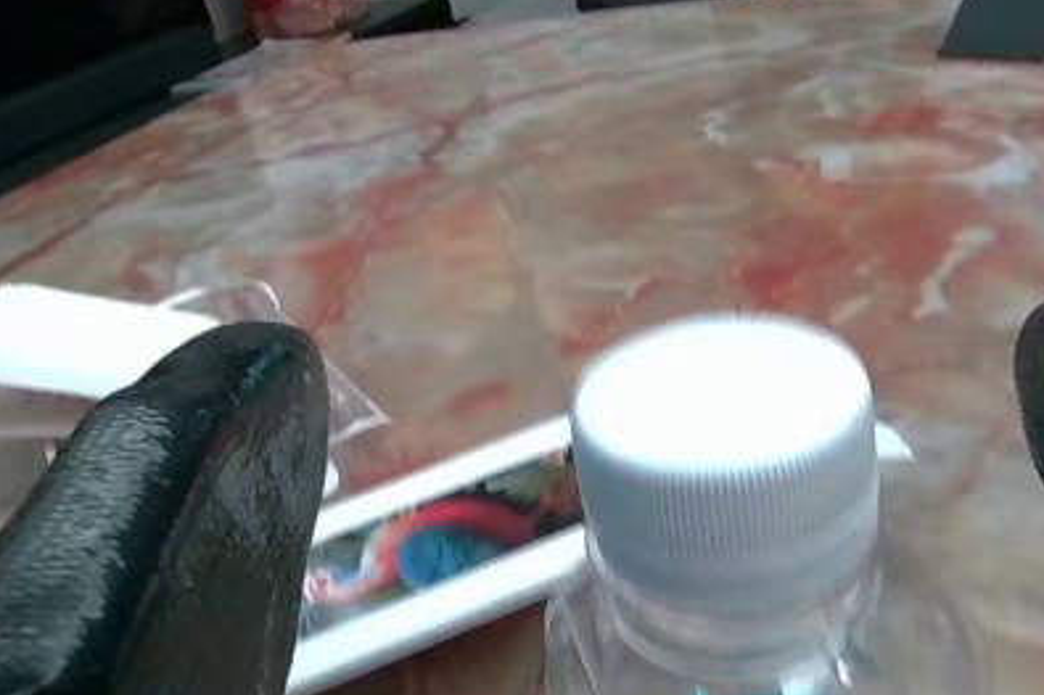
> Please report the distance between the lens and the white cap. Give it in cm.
9.8
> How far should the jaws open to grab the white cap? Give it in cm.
2.8
